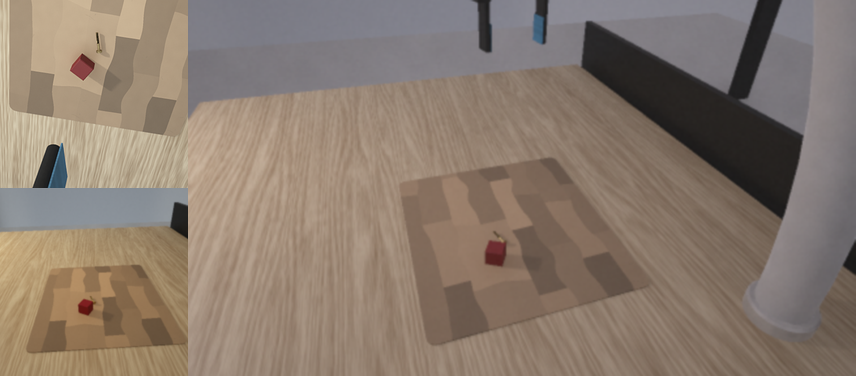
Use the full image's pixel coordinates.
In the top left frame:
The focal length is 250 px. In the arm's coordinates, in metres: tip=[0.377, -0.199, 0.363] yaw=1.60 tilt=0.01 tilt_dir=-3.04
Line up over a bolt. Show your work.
Bolt: pixel (99, 49)
Going straight down, the gripper lands at: (123, 22)
Gap right in the picture: about -0.039 m
Gap up in the picture: about -0.041 m
Picture right, in the arm's axes = (cos(yaw), sin(yaw)) = (cos(1.60), sin(1.60)) = (-0.029, 1.000)
Picture up, in the arm's axes = (-sin(yaw), cos(yaw)) = (-1.000, -0.029)
Move = gap right * picture right + gap up * picture up = -0.039 * (-0.029, 1.000) + (-0.041) * (-1.000, -0.029) = (0.042, -0.038) m
Target = tip + move = (0.377, -0.199) + (0.042, -0.038) = (0.419, -0.237) m
Distance to move = sqrt(0.042^2 + (-0.038)^2) = 0.057 m
Lined up before moving (within 0.02 m)? 0.057 >= 0.02, so no
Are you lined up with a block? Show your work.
Block: pixel (82, 67)
Going straight down, the gripper lands at: (123, 22)
Gap right in the picture: about -0.065 m
Gap up in the picture: about -0.062 m
Picture right, in the arm's axes = (cos(yaw), sin(yaw)) = (cos(1.60), sin(1.60)) = (-0.029, 1.000)
Picture up, in the arm's axes = (-sin(yaw), cos(yaw)) = (-1.000, -0.029)
Move = gap right * picture right + gap up * picture up = -0.065 * (-0.029, 1.000) + (-0.062) * (-1.000, -0.029) = (0.064, -0.063) m
Target = tip + move = (0.377, -0.199) + (0.064, -0.063) = (0.441, -0.262) m
Distance to move = sqrt(0.064^2 + (-0.063)^2) = 0.090 m
Lined up (within 0.02 m)? 0.090 >= 0.02, so no
